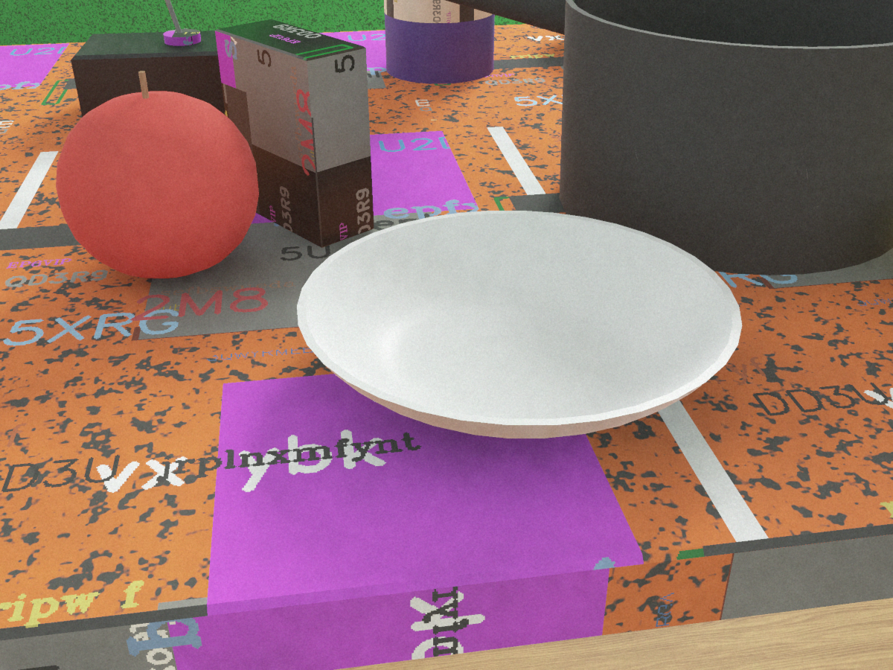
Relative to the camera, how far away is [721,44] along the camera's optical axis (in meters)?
0.363

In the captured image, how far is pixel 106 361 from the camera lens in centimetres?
35.0

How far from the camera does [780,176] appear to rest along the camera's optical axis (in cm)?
38.4

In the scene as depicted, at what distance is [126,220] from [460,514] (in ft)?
0.585

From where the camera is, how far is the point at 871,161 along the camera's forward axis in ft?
1.270

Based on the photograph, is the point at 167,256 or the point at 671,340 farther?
the point at 167,256

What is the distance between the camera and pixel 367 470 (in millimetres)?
296

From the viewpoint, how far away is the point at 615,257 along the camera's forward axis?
1.246ft

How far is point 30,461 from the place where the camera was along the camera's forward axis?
30.0 centimetres

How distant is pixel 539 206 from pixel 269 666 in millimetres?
276

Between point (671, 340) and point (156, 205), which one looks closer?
point (671, 340)

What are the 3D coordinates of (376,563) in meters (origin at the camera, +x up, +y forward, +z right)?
(-0.062, 0.261, -0.019)

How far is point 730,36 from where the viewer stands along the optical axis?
1.693 ft

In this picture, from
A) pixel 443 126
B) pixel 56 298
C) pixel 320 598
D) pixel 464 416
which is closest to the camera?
pixel 320 598

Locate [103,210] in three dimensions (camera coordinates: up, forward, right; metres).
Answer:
(0.047, 0.363, -0.129)

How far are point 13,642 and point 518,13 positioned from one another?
349 mm

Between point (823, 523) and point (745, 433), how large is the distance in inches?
1.74
